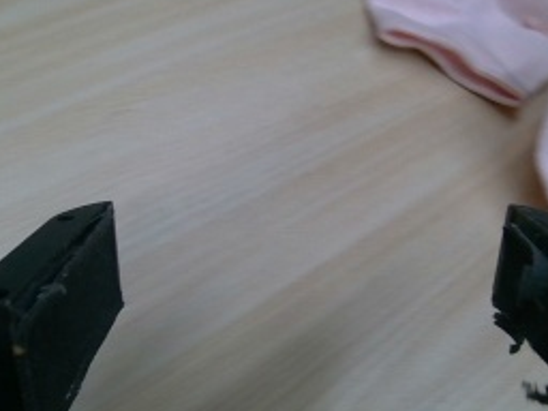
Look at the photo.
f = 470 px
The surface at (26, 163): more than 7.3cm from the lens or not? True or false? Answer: true
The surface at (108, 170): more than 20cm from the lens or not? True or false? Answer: false
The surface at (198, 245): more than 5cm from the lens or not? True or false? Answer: true
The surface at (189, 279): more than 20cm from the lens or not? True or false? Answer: false
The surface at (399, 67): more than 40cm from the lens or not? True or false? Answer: false
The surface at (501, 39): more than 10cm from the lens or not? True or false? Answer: true
